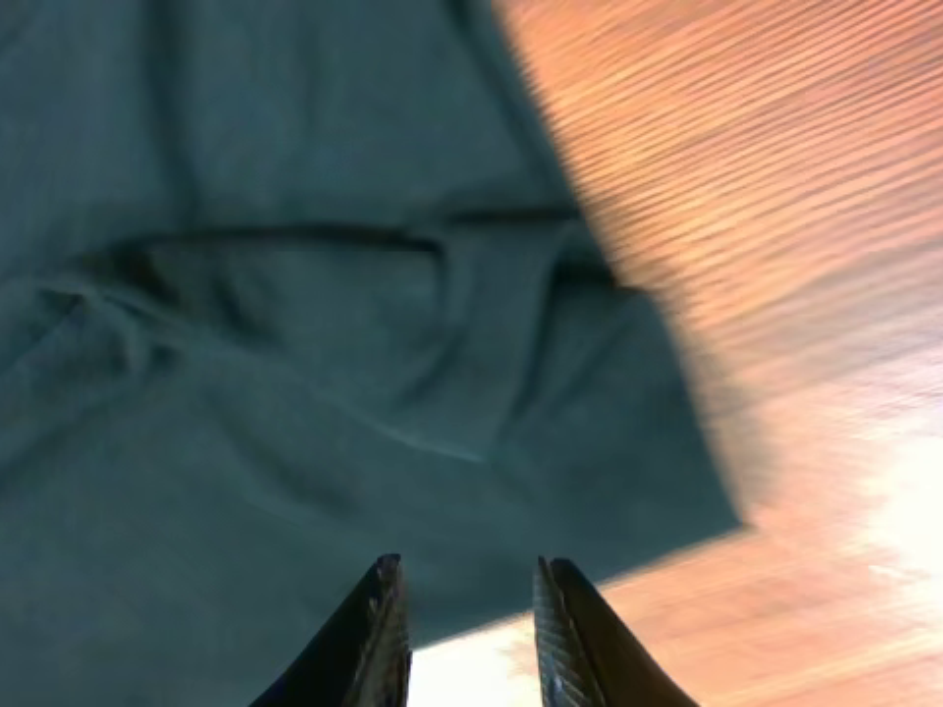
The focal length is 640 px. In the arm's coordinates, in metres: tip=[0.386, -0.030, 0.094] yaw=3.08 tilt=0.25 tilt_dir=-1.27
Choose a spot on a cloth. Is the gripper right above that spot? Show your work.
Cloth: at (266, 352)
Spot straight below the gripper: (517, 401)
Gap right in the image: about -0.080 m
Gap up in the image: about 0.013 m
Image right, in the arm's axes = (cos(yaw), sin(yaw)) = (cos(3.08), sin(3.08)) = (-0.998, 0.062)
Image up, in the arm's axes = (-sin(yaw), cos(yaw)) = (-0.062, -0.998)
Move = gap right * image right + gap up * image up = -0.080 * (-0.998, 0.062) + 0.013 * (-0.062, -0.998) = (0.079, -0.018) m
Goal = tip + move = (0.386, -0.030) + (0.079, -0.018) = (0.465, -0.048) m
Distance to move = sqrt(0.079^2 + (-0.018)^2) = 0.081 m
Lined up (within 0.02 m)? 0.081 >= 0.02, so no
